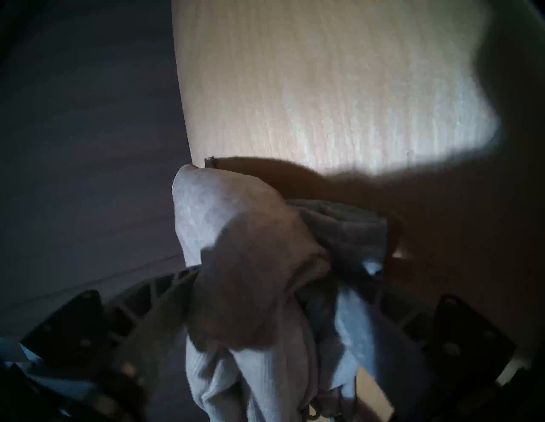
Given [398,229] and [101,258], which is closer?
[398,229]

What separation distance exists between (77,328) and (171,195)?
86.5 cm

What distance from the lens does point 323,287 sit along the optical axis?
97 mm

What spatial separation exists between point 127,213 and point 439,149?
0.93 m

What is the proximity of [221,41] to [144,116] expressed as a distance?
2.304ft

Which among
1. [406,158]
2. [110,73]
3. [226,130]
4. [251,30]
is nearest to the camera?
[406,158]

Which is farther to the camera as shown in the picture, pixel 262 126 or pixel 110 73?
pixel 110 73

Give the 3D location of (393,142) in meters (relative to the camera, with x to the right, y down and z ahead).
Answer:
(0.047, -0.026, 0.075)

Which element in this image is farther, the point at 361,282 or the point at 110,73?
the point at 110,73

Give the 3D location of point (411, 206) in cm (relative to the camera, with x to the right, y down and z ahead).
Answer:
(5.5, -0.1, 7.5)

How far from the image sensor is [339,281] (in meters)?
0.09

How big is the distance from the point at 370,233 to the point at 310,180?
47 mm

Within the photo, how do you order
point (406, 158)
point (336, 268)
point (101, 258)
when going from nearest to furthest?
point (406, 158) → point (336, 268) → point (101, 258)

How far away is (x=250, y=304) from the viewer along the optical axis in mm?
83

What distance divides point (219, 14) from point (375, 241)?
0.21m

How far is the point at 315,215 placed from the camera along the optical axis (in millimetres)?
102

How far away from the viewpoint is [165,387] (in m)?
1.06

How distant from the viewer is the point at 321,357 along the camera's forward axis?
0.10 metres

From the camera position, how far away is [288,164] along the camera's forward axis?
5.19 inches

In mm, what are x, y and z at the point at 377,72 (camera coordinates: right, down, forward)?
(41, -52, 71)

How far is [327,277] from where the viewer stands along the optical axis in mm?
97

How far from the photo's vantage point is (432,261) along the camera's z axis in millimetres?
73

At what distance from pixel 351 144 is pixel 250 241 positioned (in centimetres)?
6.3
